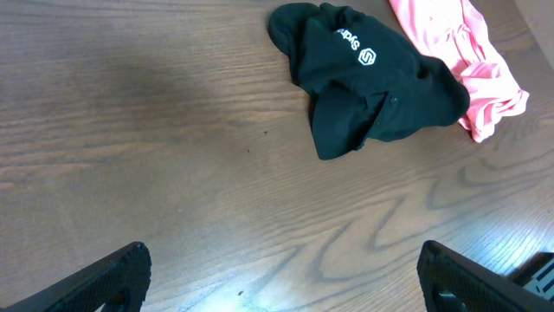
Measured sideways from the fingers, the position of the black garment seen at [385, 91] is 6.4 inches to the right.
